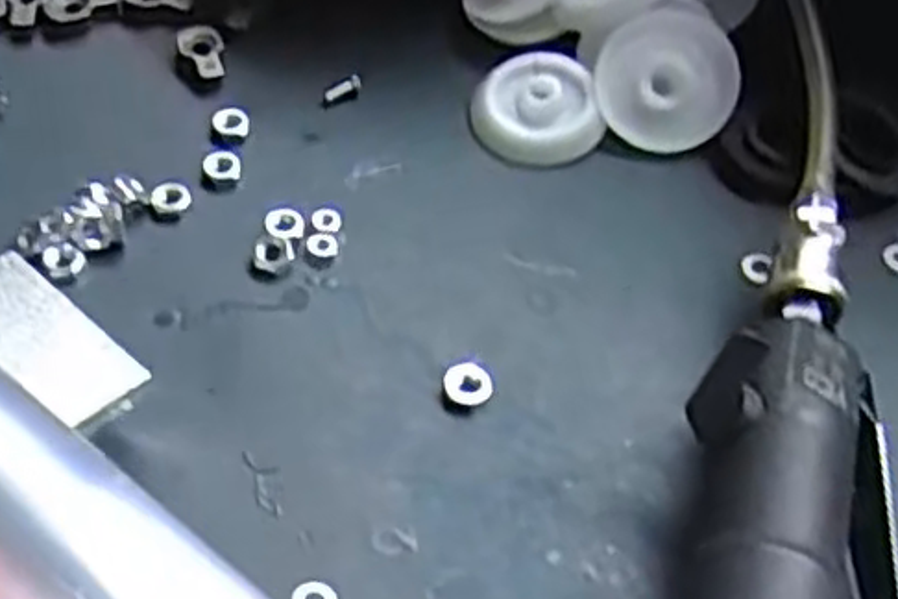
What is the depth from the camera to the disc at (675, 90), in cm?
41.2
